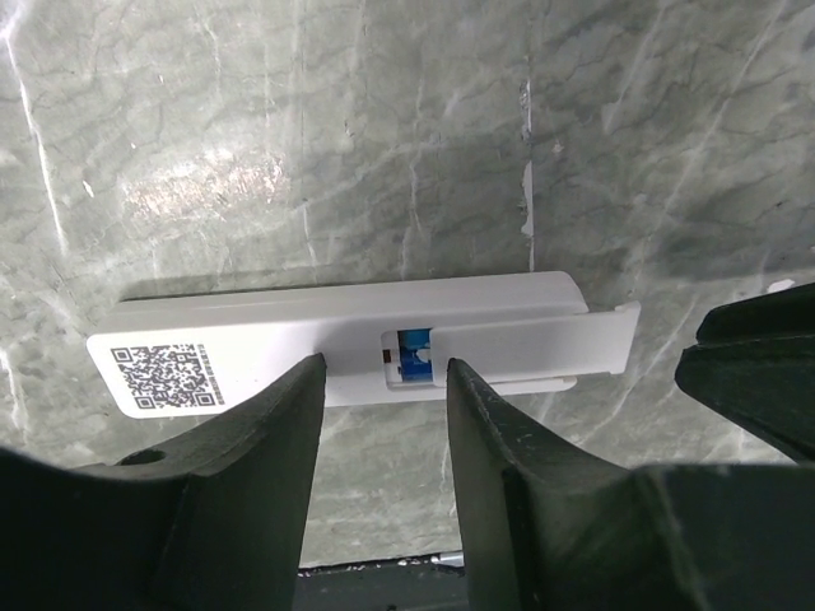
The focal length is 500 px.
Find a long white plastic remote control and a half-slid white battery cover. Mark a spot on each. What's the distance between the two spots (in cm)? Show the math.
Long white plastic remote control: pixel (318, 339), depth ≈ 14.7 cm
Half-slid white battery cover: pixel (535, 346), depth ≈ 15.0 cm
Gap across the image ≈ 6.4 cm
Depth gap = 15.0 - 14.7 = 0.3 cm
Total distance = √(gap across the image² + depth gap²) = √(6.4² + 0.3²) = 6.4 cm
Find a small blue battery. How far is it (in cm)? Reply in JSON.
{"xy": [413, 354], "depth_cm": 15.4}
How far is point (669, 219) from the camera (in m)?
0.153
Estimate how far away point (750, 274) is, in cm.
16.5
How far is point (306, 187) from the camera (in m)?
0.143
